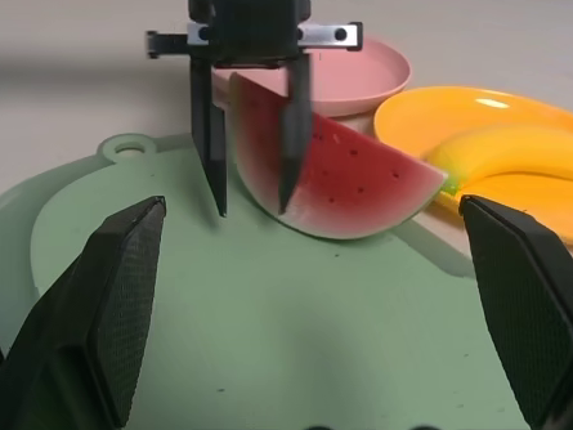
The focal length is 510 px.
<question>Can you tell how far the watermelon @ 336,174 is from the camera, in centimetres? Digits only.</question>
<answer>26</answer>
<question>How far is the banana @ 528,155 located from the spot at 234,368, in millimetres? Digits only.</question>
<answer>240</answer>
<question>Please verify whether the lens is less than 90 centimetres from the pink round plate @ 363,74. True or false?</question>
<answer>true</answer>
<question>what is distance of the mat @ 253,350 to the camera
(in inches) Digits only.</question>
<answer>8</answer>
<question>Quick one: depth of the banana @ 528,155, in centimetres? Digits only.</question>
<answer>33</answer>
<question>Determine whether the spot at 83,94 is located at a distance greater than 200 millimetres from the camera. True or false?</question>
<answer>true</answer>
